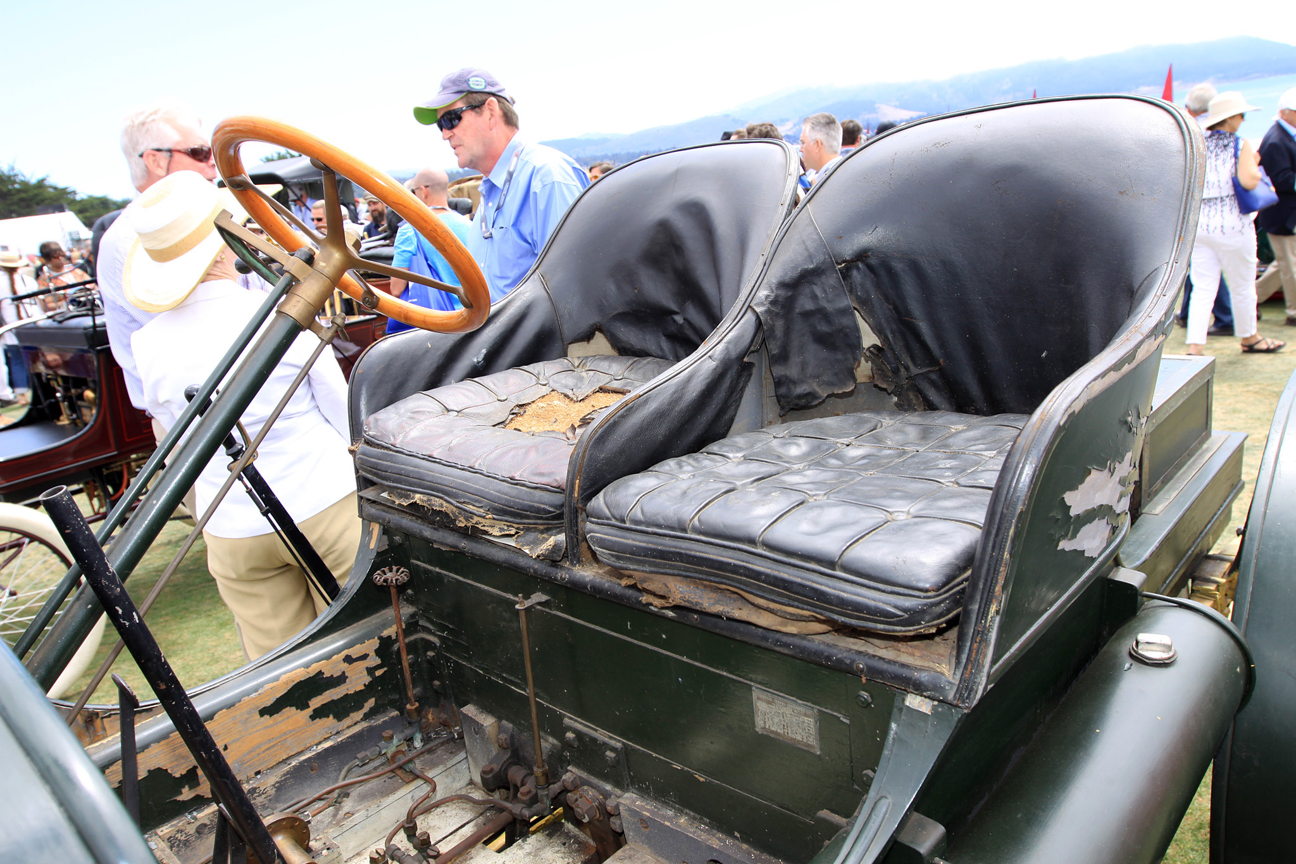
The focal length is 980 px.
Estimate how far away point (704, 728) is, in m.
1.387
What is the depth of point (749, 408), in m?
1.762
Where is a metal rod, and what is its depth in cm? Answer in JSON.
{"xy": [148, 475], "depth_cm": 132.8}
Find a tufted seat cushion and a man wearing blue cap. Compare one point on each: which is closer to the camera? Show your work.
Tufted seat cushion: at (819, 516), depth ≈ 125.5 cm
Man wearing blue cap: at (504, 173), depth ≈ 282.6 cm
Depths: 125.5 < 282.6
Answer: tufted seat cushion
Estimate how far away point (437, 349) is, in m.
2.042
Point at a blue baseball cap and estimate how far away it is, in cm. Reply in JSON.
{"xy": [459, 91], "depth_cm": 276.6}
